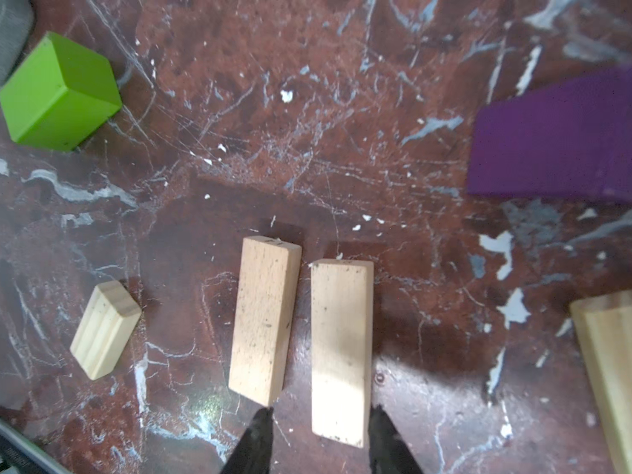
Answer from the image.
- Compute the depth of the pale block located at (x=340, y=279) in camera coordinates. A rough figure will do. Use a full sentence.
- From where the picture was taken, the pale block located at (x=340, y=279) is about 12 cm away.
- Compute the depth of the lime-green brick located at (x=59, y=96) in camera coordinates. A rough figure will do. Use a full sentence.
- From where the picture was taken, the lime-green brick located at (x=59, y=96) is about 15 cm away.
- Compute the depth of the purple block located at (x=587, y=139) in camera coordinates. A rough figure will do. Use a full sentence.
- From where the picture was taken, the purple block located at (x=587, y=139) is about 8 cm away.
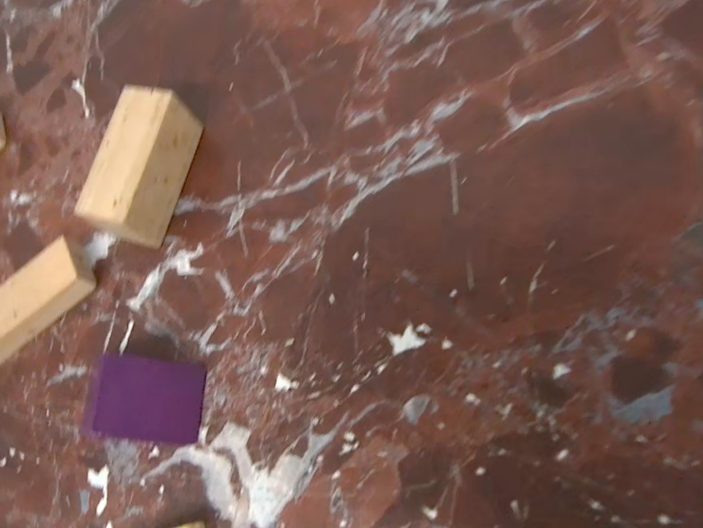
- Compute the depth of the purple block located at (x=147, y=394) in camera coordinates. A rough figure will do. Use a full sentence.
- From where the picture was taken, the purple block located at (x=147, y=394) is about 21 cm away.
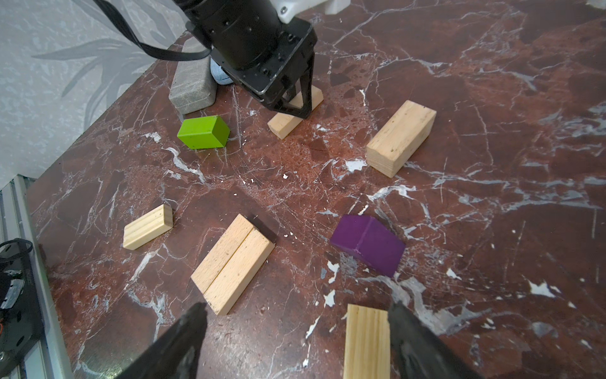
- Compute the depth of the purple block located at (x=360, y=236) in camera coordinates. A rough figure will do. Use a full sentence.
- From where the picture was taken, the purple block located at (x=360, y=236) is about 17 cm away.
